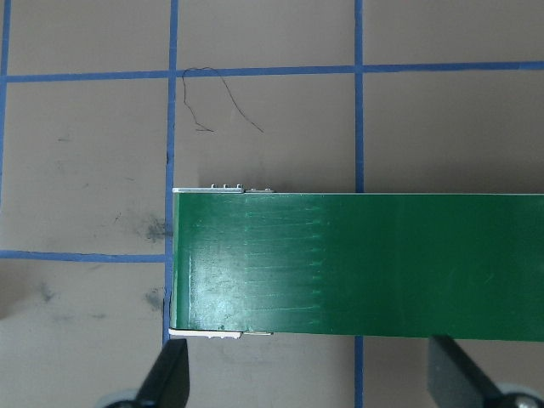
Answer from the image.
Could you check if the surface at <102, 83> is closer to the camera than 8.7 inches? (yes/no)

No

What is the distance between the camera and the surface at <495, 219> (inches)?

It's 16.0 inches away.

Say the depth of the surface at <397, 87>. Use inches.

19.4 inches or so.

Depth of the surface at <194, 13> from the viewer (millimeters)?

Somewhere near 521 millimeters.

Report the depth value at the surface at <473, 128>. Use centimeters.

I'd estimate 48.2 centimeters.

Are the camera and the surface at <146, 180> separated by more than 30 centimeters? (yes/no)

Yes

